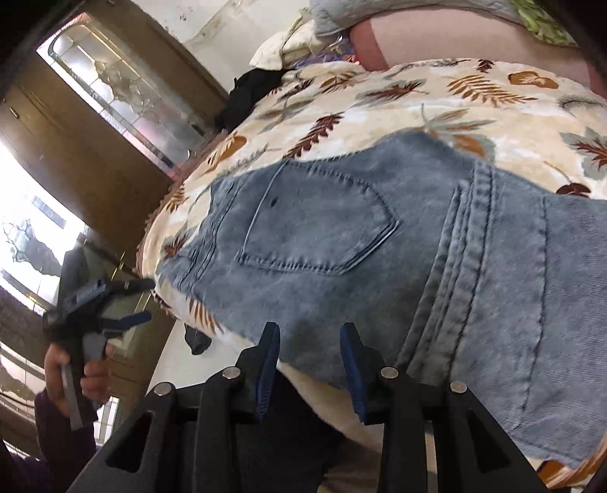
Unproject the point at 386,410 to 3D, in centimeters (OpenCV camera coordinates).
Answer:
(2.5, 4.6, 6.2)

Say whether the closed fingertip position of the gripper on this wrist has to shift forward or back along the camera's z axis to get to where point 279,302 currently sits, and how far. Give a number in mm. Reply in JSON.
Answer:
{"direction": "forward", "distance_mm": 51}

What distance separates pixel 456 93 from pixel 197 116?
3.986 ft

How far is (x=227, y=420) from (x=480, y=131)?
13.30 inches

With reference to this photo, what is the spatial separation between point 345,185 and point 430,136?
0.103m

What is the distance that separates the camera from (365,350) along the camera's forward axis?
0.091m

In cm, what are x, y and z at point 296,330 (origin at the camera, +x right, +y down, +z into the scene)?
(-0.9, 4.6, 16.6)

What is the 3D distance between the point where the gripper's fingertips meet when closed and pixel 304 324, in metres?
0.037

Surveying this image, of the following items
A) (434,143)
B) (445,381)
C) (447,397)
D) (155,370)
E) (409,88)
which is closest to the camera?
(447,397)

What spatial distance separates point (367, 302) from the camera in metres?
0.153

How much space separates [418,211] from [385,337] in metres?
0.100

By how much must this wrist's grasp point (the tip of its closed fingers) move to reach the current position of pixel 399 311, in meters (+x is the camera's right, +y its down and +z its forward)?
(0.058, -0.008, 0.010)

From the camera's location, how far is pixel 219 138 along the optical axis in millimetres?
686

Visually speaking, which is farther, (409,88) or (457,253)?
(409,88)

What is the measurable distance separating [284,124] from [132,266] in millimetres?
979

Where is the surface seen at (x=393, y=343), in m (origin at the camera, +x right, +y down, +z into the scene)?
(0.053, 0.047, 0.132)

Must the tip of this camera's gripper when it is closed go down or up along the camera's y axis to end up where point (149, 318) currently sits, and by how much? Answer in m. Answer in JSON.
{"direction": "down", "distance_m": 0.042}

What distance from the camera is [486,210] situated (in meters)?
0.117

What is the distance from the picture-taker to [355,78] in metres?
0.456

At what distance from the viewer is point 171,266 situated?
0.250 m

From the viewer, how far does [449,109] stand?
22.9cm

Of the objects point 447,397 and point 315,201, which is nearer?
point 447,397

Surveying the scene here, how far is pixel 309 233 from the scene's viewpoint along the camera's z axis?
0.644ft

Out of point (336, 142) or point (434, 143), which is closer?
point (434, 143)

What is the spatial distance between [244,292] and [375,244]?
0.376ft

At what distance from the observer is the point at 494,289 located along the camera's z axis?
108 mm

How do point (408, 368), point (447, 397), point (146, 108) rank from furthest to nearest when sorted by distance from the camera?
point (146, 108) → point (408, 368) → point (447, 397)
